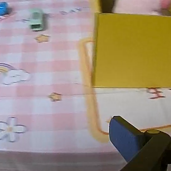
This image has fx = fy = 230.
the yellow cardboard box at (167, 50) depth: 28 centimeters.
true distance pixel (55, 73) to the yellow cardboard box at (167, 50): 16 centimeters.
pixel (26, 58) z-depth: 37 centimeters.
